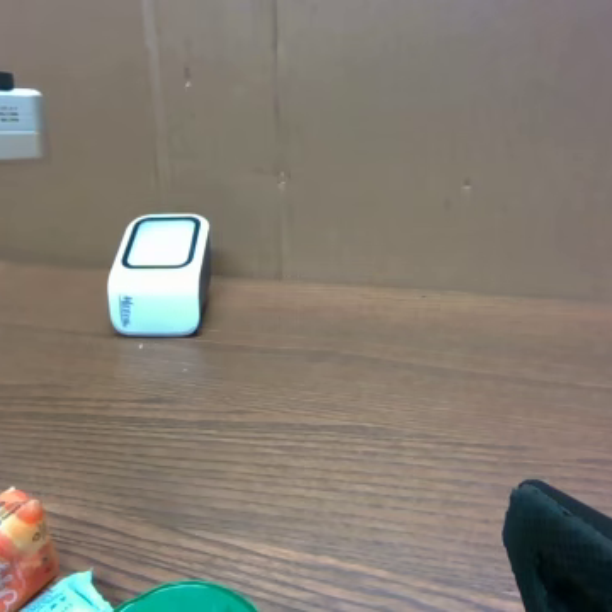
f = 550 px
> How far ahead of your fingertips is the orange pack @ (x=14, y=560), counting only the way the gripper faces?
0.121m.
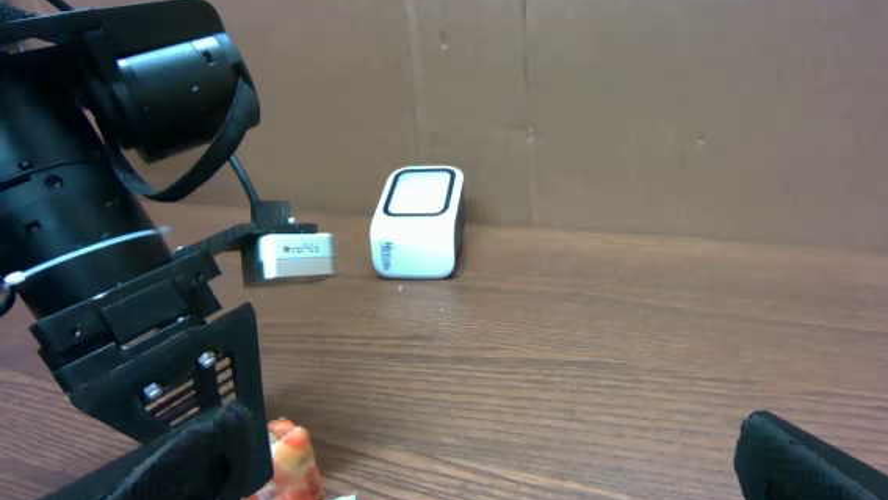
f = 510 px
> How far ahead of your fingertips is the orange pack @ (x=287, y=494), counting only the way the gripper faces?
0.120m.
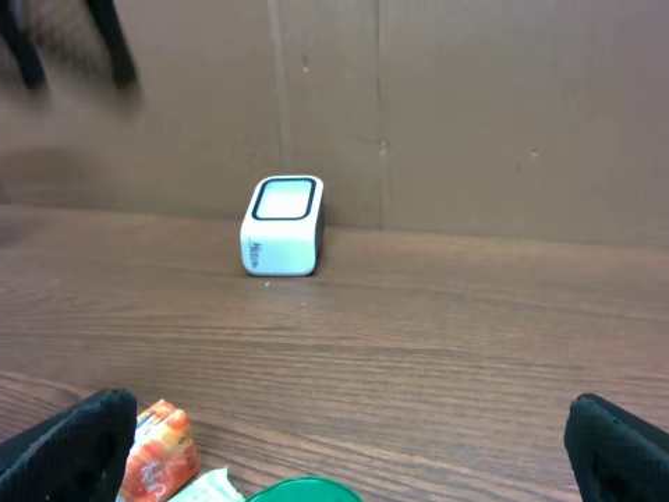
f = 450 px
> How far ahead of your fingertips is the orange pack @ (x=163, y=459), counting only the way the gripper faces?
0.121m.
